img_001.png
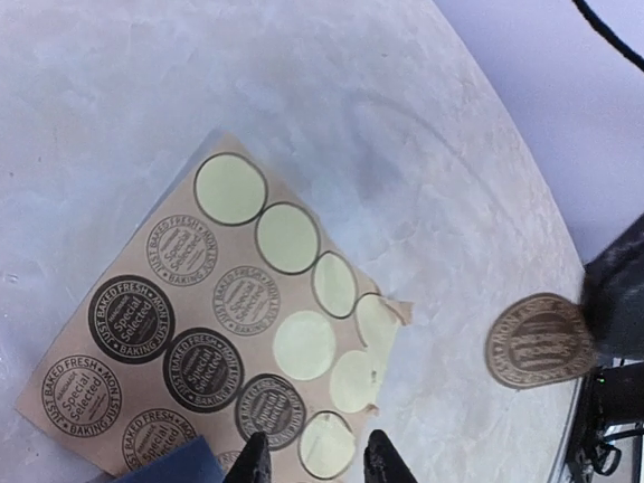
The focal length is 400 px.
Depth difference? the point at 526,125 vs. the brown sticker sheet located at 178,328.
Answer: Roughly 30.2 cm.
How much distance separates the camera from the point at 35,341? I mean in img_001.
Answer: Roughly 8.9 cm.
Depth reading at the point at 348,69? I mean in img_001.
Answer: Roughly 21.7 cm.
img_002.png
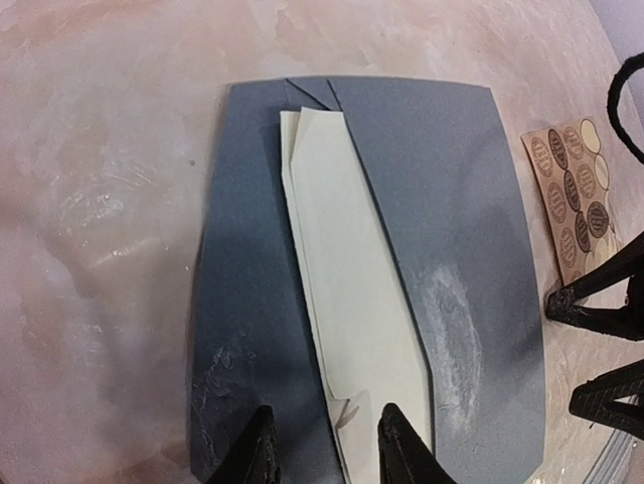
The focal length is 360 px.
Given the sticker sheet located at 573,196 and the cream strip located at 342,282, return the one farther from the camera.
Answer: The sticker sheet.
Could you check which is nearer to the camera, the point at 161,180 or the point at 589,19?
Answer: The point at 161,180.
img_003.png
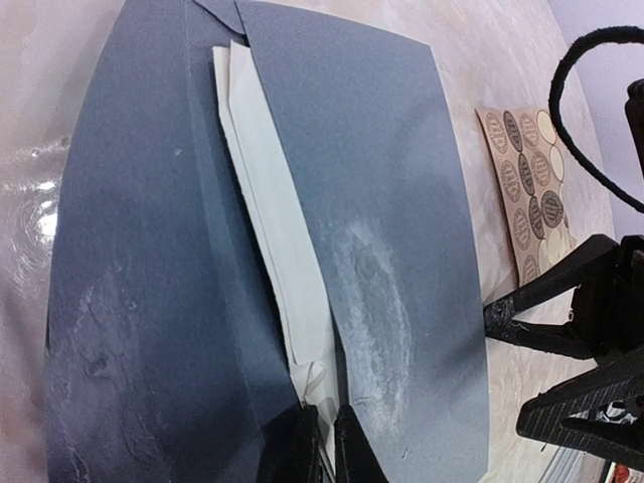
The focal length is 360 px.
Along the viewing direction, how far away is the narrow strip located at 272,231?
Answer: Roughly 9.2 cm.
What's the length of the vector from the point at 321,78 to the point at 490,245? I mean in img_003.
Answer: Roughly 11.3 cm.
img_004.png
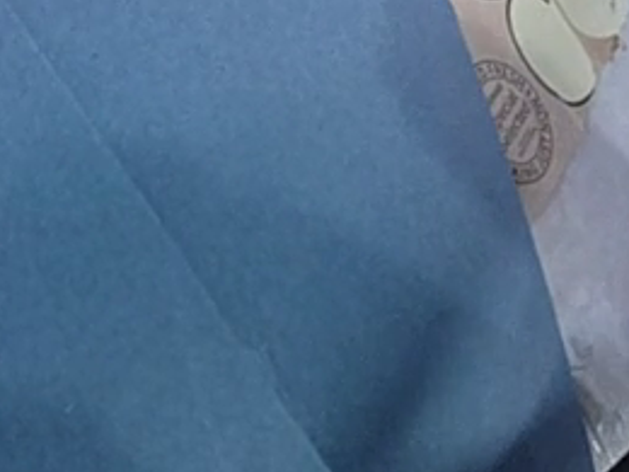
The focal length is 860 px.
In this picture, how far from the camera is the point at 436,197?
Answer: Roughly 13.9 cm.
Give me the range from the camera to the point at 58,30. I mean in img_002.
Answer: Roughly 7.6 cm.
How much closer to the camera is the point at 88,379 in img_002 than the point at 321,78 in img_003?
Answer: 2.9 cm.
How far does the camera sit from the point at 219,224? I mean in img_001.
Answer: Roughly 13.7 cm.
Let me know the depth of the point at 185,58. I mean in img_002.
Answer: Roughly 9.6 cm.
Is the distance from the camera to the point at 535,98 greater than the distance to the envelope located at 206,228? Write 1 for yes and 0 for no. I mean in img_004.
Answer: 1
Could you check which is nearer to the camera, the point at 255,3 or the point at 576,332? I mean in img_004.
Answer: The point at 255,3.
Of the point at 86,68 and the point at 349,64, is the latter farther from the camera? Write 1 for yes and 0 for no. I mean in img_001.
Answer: 1
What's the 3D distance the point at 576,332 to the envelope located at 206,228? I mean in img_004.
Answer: Roughly 7.8 cm.
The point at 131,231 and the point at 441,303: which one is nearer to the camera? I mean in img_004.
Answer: The point at 131,231.
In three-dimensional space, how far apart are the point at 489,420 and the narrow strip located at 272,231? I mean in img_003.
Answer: Roughly 15.4 cm.
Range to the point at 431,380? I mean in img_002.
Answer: Roughly 12.6 cm.
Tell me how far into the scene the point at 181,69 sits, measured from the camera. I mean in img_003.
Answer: Roughly 8.1 cm.
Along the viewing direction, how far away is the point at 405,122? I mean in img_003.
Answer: Roughly 12.9 cm.
